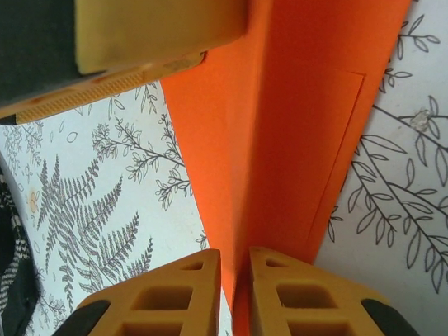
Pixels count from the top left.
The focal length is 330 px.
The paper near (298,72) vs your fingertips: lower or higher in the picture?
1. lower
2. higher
2
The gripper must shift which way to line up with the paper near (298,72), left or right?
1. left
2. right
2
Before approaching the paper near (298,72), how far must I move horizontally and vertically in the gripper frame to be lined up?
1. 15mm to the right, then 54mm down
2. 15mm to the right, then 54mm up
2
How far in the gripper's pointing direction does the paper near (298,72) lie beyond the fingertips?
7mm
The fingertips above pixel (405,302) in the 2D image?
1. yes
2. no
1
